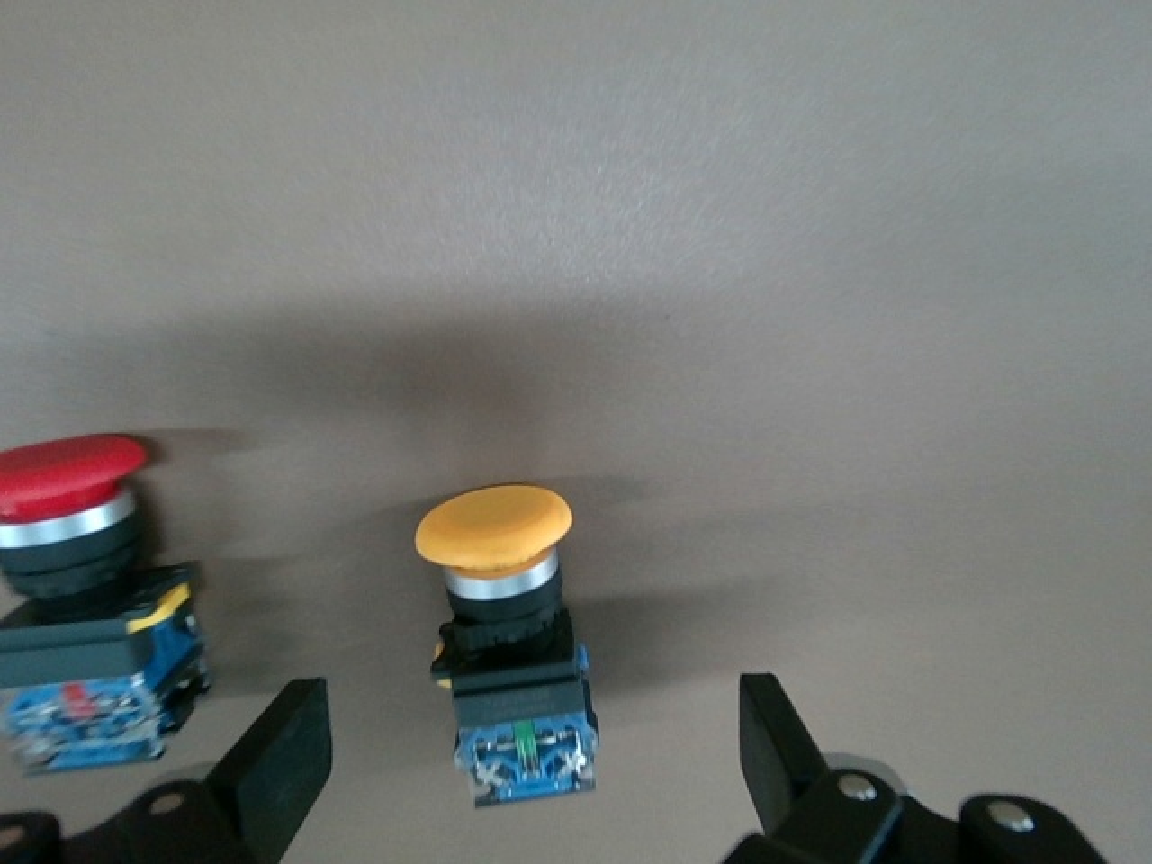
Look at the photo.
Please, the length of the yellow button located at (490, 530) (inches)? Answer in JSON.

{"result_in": 1.6}

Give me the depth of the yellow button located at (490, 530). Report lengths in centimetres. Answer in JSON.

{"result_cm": 17.3}

